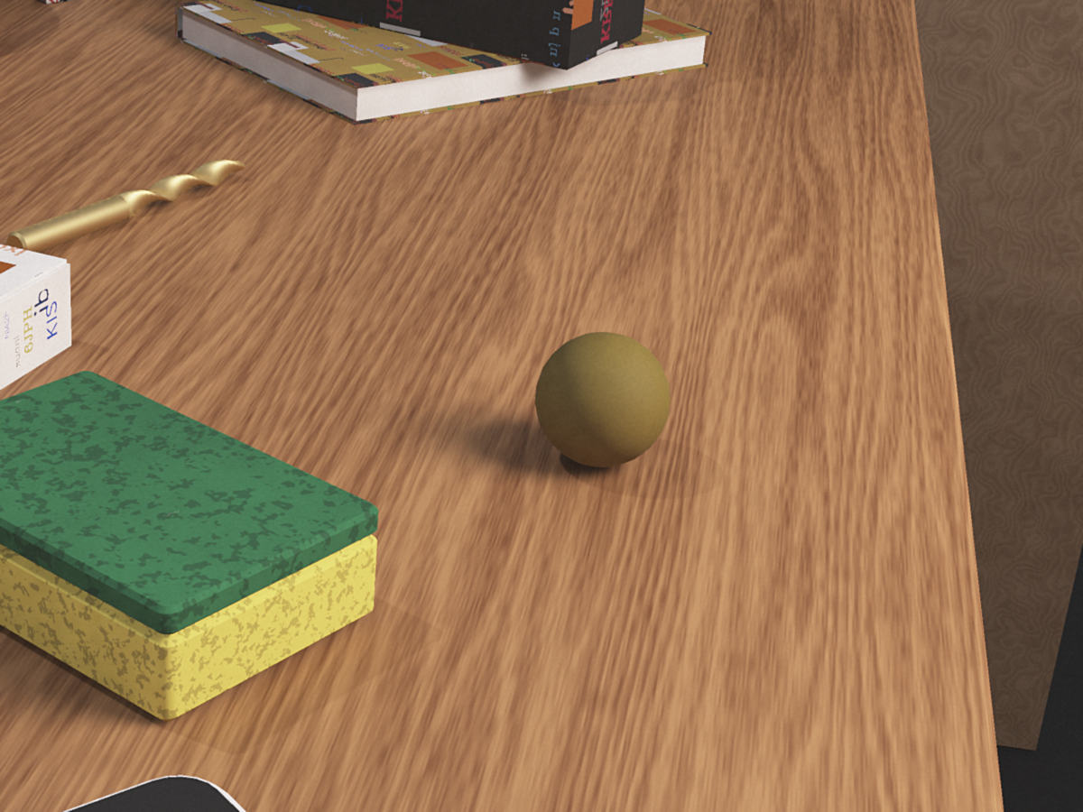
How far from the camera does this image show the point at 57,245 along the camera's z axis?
579 mm

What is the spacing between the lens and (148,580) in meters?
0.367

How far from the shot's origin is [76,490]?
0.396 m

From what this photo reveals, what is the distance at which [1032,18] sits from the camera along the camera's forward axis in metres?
1.680

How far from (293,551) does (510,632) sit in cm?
5.3

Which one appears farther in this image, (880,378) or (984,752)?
(880,378)

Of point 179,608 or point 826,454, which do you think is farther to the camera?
point 826,454

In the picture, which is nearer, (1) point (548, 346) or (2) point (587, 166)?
(1) point (548, 346)

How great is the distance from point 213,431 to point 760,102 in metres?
0.399

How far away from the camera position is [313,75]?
2.359 feet

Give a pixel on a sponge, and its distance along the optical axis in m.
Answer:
(167, 545), 0.379 m

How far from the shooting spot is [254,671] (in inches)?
15.13

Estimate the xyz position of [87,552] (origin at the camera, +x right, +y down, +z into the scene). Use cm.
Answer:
(-8.5, 2.7, 37.5)

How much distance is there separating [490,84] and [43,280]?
27.7 cm

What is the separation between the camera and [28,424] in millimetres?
420

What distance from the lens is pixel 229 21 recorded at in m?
0.760

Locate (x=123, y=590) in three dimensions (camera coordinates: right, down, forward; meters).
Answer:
(-0.076, 0.034, 0.365)

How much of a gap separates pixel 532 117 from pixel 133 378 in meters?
0.265
